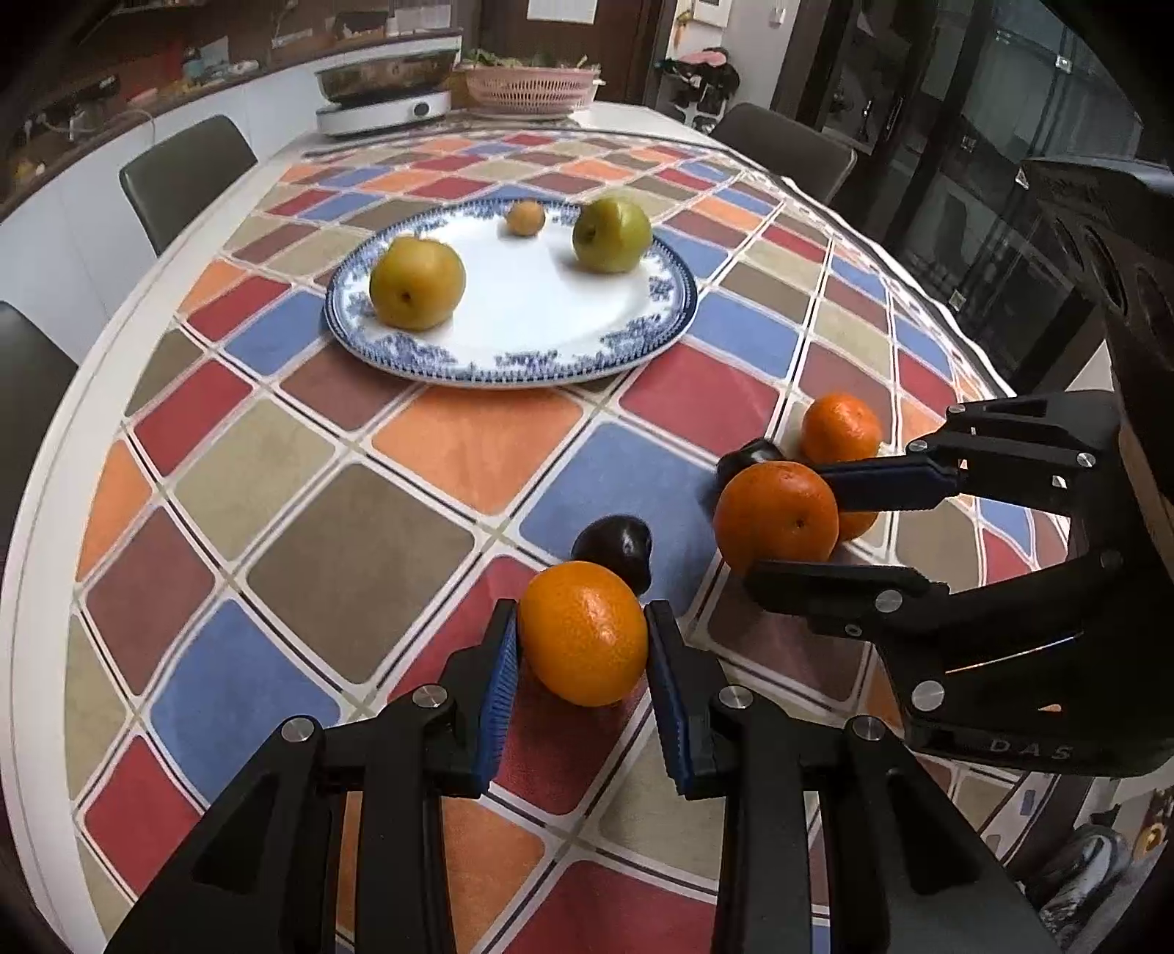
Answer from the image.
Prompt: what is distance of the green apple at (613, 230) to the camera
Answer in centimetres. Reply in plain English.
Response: Relative to the camera, the green apple at (613, 230) sits at a depth of 23.0 centimetres.

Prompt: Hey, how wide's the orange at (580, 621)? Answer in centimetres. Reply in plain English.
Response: The breadth of the orange at (580, 621) is about 3.2 centimetres.

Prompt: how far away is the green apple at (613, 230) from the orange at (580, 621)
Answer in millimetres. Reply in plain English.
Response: The distance separating the orange at (580, 621) and the green apple at (613, 230) is roughly 225 millimetres.

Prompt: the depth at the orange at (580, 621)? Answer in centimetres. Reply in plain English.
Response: The orange at (580, 621) appears at a camera distance of 10.4 centimetres.

